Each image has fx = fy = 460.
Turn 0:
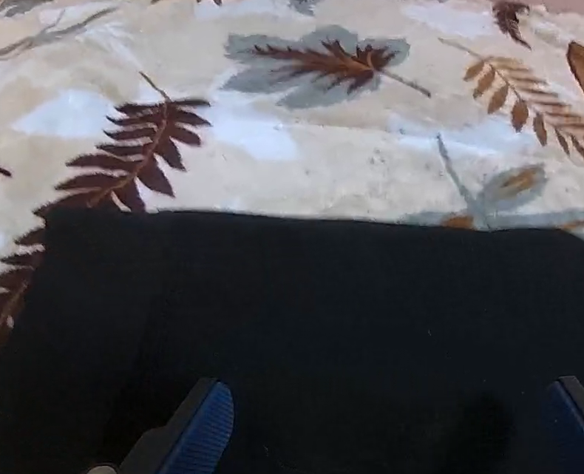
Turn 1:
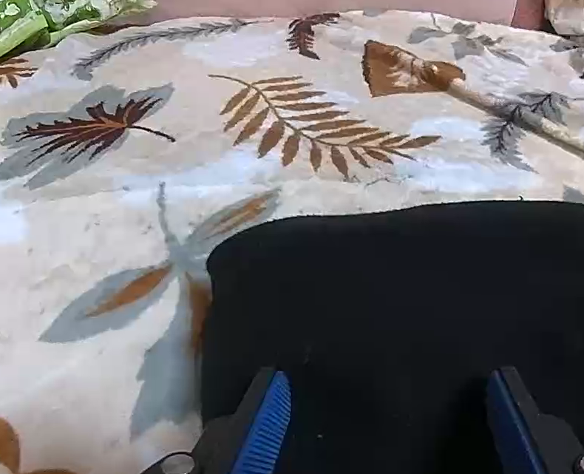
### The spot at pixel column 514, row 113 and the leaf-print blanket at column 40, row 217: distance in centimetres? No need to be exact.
39

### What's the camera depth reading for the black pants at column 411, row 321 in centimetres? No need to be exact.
14

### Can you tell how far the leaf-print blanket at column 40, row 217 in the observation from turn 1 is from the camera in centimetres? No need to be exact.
25

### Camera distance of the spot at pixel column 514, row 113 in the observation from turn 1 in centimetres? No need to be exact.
38

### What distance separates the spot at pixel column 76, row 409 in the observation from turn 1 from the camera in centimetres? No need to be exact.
17

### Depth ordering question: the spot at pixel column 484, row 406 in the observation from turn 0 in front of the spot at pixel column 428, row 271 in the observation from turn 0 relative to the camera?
Yes

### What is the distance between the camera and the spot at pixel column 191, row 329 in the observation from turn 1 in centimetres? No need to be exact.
20

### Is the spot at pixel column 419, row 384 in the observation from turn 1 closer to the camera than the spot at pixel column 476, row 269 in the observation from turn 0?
Yes

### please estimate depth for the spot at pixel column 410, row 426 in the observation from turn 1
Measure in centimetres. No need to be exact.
12

